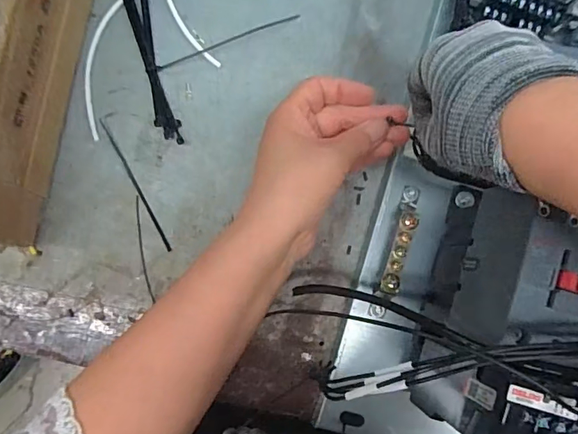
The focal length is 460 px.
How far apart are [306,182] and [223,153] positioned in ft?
0.33

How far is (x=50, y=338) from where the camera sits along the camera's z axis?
1.099 ft

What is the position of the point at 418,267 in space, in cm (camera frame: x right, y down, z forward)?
(10.3, 4.1, 36.9)

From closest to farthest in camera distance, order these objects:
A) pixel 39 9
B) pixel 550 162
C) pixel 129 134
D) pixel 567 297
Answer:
pixel 550 162 < pixel 567 297 < pixel 39 9 < pixel 129 134

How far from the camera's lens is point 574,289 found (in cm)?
25.7

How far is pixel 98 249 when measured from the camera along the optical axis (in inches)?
13.69

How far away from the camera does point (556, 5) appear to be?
36.3 centimetres

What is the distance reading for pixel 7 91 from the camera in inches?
10.61

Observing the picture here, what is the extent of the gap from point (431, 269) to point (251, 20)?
24.4 centimetres

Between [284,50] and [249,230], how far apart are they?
16.9cm

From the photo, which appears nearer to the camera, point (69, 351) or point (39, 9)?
point (39, 9)

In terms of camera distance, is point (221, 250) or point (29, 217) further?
point (29, 217)

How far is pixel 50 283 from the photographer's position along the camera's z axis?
341 mm

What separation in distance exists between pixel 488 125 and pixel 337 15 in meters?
0.21

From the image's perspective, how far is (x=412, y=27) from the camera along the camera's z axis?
39.3 cm

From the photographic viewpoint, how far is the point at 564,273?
0.845ft

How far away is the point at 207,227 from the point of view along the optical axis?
0.36 metres

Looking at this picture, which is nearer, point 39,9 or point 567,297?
point 567,297

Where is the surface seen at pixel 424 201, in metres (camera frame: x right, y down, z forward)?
(0.107, -0.011, 0.368)

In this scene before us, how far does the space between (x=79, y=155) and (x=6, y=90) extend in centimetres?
8.6

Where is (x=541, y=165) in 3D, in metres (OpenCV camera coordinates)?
(0.114, -0.023, 0.212)

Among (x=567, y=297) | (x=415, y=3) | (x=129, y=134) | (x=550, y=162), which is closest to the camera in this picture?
(x=550, y=162)

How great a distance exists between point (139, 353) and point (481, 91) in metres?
0.24
